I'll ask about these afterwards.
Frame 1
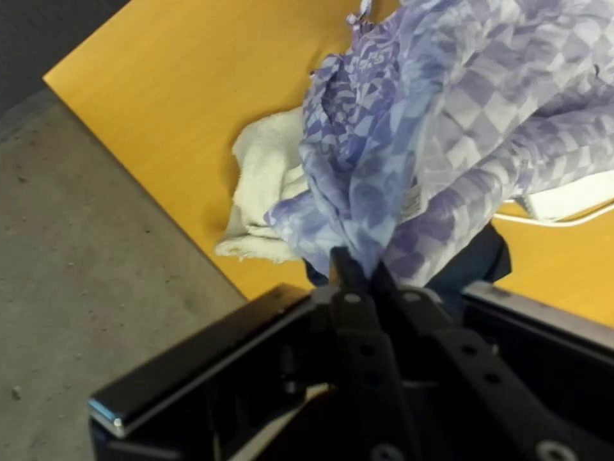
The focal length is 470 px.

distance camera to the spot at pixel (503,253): 60.0cm.
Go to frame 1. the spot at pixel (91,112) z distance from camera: 56.4cm.
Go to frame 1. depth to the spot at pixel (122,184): 58.9cm.
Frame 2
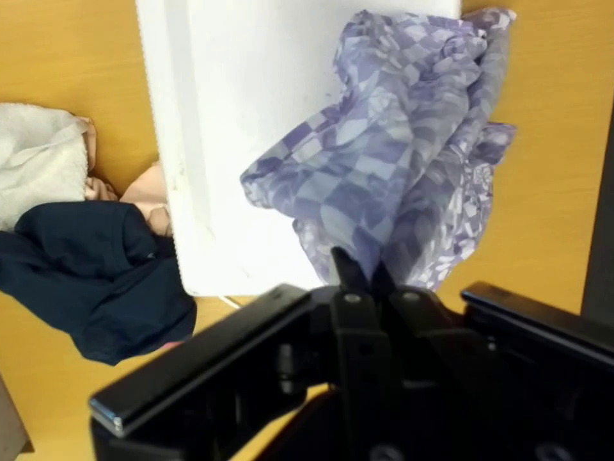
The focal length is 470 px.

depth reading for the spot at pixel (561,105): 59.2cm.
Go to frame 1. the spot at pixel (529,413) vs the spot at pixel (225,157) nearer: The spot at pixel (529,413).
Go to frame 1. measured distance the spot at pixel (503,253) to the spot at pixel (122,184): 48.9cm.
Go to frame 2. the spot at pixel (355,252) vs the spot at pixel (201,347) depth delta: 5.5cm.
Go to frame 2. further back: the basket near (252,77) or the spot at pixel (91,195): The spot at pixel (91,195).
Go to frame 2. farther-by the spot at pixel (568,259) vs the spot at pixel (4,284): 16.0cm.
